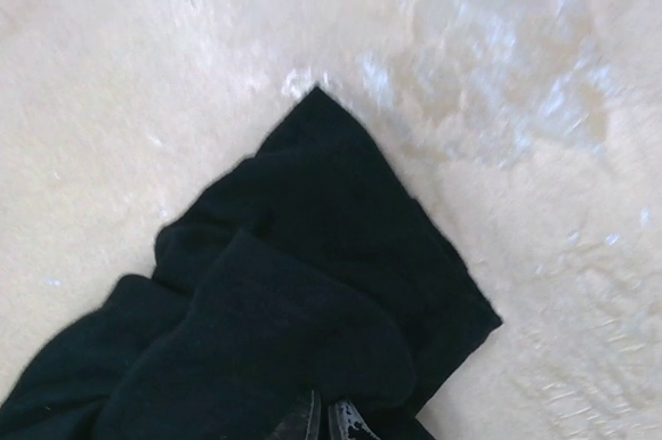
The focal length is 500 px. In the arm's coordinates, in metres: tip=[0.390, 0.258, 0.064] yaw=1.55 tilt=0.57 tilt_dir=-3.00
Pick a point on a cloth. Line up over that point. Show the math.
Cloth: pixel (308, 293)
Where the gripper would land: (334, 362)
Offset right in the image ~ -0.010 m
Offset up in the image ~ 0.025 m
Image right, in the arm's axes = (cos(yaw), sin(yaw)) = (cos(1.55), sin(1.55)) = (0.021, 1.000)
Image up, in the arm's axes = (-sin(yaw), cos(yaw)) = (-1.000, 0.021)
Move = offset right * image right + offset up * image up = -0.010 * (0.021, 1.000) + 0.025 * (-1.000, 0.021) = (-0.025, -0.009) m
New position = tip + move = (0.390, 0.258) + (-0.025, -0.009) = (0.365, 0.249) m
Length of the move = sqrt((-0.025)**2 + (-0.009)**2) = 0.027 m
Lined up before moving (within 0.02 m)? 0.027 >= 0.02, so no
